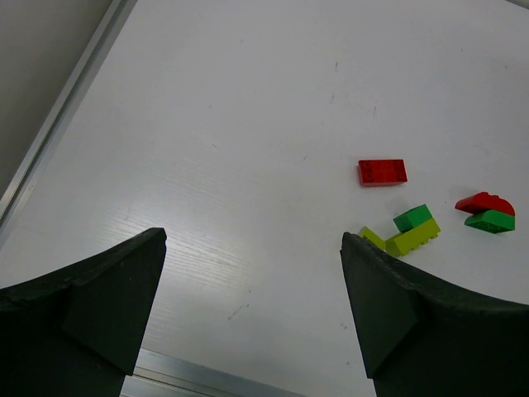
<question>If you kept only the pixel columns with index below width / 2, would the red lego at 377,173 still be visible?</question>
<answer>No.</answer>
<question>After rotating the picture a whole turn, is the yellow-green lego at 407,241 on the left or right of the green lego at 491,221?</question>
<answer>Left.</answer>
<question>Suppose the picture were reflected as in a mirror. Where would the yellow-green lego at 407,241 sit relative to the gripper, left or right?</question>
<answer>Left.</answer>
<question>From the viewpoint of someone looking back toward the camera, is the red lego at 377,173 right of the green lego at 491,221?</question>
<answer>Yes.</answer>
